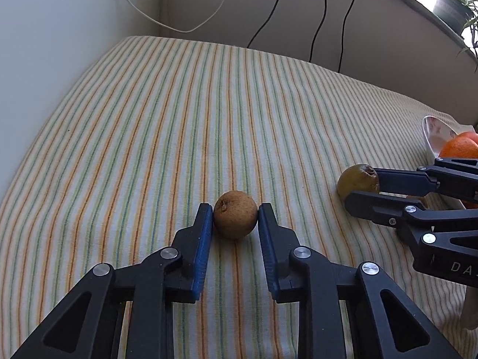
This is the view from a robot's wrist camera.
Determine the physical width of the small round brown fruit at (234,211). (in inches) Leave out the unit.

0.9

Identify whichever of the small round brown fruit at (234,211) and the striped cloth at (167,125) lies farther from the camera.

striped cloth

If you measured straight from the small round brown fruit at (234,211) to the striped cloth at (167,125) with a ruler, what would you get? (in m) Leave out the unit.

0.092

